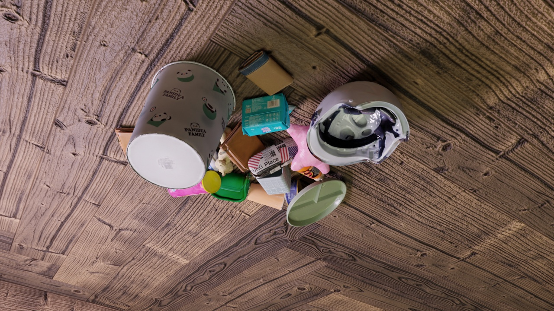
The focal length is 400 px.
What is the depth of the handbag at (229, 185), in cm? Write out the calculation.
Edges: (211, 194), (247, 194)
True span ≈ 12.3 cm
Span in pixels = 247 - 211 = 36 px
Distance from the camera = focal length * true span / span in pixels = 400 * 12.3 / 36 = 136.7 cm
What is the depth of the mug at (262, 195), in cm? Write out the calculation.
Edges: (248, 190), (283, 202)
True span ≈ 12.7 cm
Span in pixels = sqrt((283 - 248)^2 + (202 - 190)^2) = 37 px
Distance from the camera = focal length * true span / span in pixels = 400 * 12.7 / 37 = 137.3 cm
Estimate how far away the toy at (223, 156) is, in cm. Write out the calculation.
Edges: (226, 127), (228, 173)
True span ≈ 13.8 cm
Span in pixels = sqrt((228 - 226)^2 + (173 - 127)^2) = 46 px
Distance from the camera = focal length * true span / span in pixels = 400 * 13.8 / 46 = 120.0 cm
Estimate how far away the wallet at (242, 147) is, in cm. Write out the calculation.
Edges: (220, 145), (249, 169)
True span ≈ 10.8 cm
Span in pixels = sqrt((249 - 220)^2 + (169 - 145)^2) = 38 px
Distance from the camera = focal length * true span / span in pixels = 400 * 10.8 / 38 = 113.7 cm
